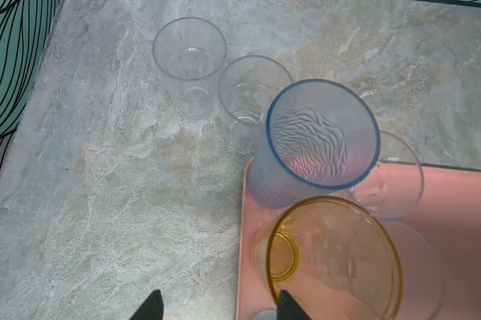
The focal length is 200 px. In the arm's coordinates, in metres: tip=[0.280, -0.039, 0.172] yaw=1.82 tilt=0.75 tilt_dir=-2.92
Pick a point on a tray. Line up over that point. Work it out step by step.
Tray: at (452, 196)
Going straight down, the gripper lands at: (217, 263)
Error right in the picture ~ 0.329 m
Error up in the picture ~ 0.083 m
Picture right, in the arm's axes = (cos(yaw), sin(yaw)) = (cos(1.82), sin(1.82)) = (-0.247, 0.969)
Picture up, in the arm's axes = (-sin(yaw), cos(yaw)) = (-0.969, -0.247)
Move = error right * picture right + error up * picture up = 0.329 * (-0.247, 0.969) + 0.083 * (-0.969, -0.247) = (-0.162, 0.298) m
Target = tip + move = (0.280, -0.039) + (-0.162, 0.298) = (0.118, 0.259) m
Length of the move = sqrt((-0.162)**2 + 0.298**2) = 0.339 m
Lined up before the move (within 0.02 m)? 0.339 >= 0.02, so no
